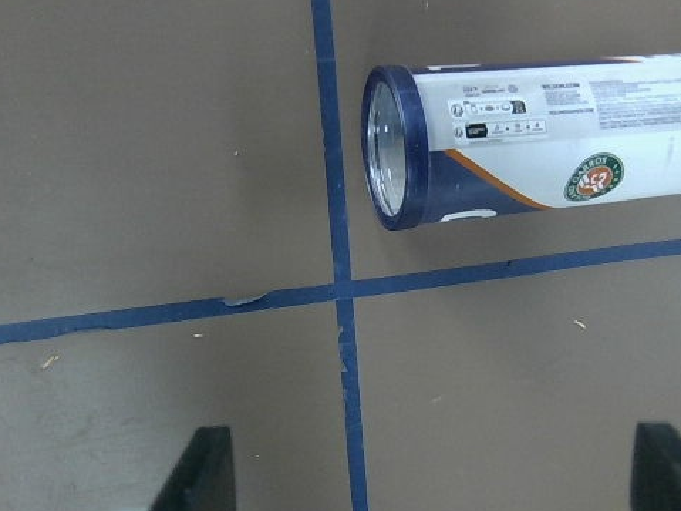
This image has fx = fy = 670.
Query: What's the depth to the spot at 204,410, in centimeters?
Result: 36.2 centimeters, roughly.
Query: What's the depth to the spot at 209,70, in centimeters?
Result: 33.4 centimeters, roughly.
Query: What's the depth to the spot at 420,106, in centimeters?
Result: 28.4 centimeters, roughly.
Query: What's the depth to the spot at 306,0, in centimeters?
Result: 33.8 centimeters, roughly.
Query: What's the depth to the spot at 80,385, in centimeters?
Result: 34.6 centimeters, roughly.
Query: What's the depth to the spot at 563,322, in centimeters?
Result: 40.0 centimeters, roughly.
